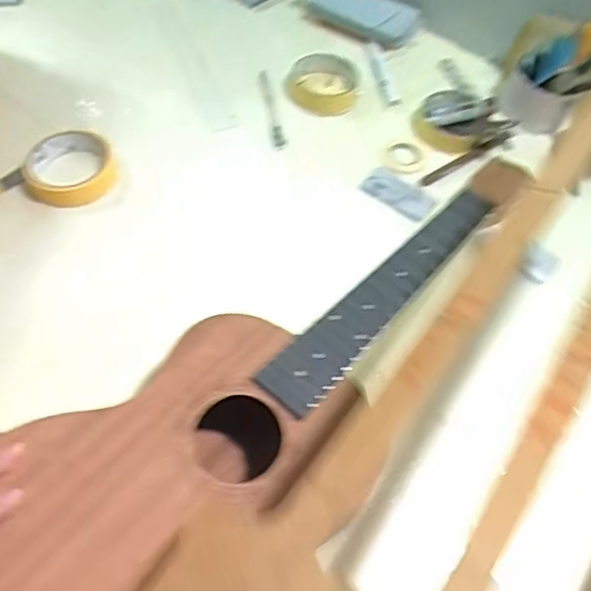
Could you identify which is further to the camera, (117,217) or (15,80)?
(15,80)

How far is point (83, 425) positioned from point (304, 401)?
151mm

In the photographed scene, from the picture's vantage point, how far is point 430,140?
66.4 centimetres

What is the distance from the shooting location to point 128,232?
0.610m

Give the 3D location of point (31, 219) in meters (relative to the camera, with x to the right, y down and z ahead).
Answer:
(-0.276, -0.079, 0.614)

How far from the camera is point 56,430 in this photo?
0.392m

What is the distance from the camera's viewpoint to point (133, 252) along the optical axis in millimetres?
625

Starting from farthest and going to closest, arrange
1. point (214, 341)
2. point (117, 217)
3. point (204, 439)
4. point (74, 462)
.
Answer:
1. point (117, 217)
2. point (204, 439)
3. point (214, 341)
4. point (74, 462)

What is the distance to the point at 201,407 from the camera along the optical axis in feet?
1.356

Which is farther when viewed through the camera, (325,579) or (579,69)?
(579,69)

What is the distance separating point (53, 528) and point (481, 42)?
2.389 feet

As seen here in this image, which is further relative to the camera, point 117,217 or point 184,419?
point 117,217

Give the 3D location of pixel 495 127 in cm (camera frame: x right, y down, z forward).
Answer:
(22.4, -18.8, 65.8)

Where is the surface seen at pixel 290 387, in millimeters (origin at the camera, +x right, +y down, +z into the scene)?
(-3, 65, 416)

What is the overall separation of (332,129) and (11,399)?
1.440 feet

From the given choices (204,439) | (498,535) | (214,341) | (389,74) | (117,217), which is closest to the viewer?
(498,535)

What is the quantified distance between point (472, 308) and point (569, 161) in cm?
12.6

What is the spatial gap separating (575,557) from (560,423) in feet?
0.682

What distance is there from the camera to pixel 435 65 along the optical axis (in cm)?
71.7

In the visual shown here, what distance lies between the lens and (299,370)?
0.424 meters

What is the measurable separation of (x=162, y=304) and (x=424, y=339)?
39.2cm

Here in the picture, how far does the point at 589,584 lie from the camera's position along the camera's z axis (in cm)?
42.6

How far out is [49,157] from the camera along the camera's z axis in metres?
0.661
